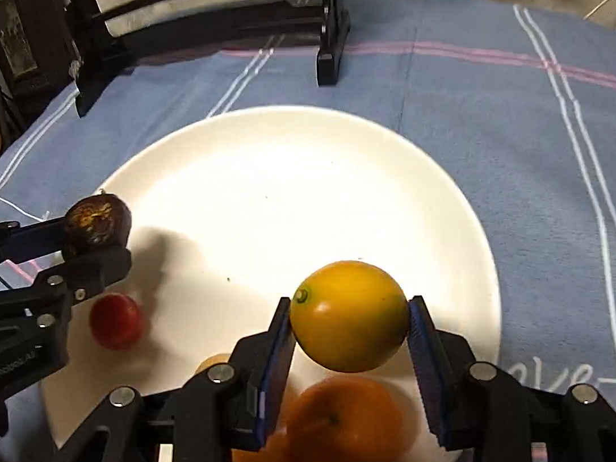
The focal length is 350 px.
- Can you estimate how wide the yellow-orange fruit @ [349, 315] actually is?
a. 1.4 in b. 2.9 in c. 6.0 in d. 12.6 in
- a. 1.4 in
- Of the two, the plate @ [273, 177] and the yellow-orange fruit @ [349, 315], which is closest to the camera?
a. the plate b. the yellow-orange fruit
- b. the yellow-orange fruit
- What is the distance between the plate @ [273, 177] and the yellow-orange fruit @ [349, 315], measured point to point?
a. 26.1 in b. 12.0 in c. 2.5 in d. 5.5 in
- d. 5.5 in
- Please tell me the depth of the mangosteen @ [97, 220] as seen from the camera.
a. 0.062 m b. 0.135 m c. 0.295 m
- b. 0.135 m
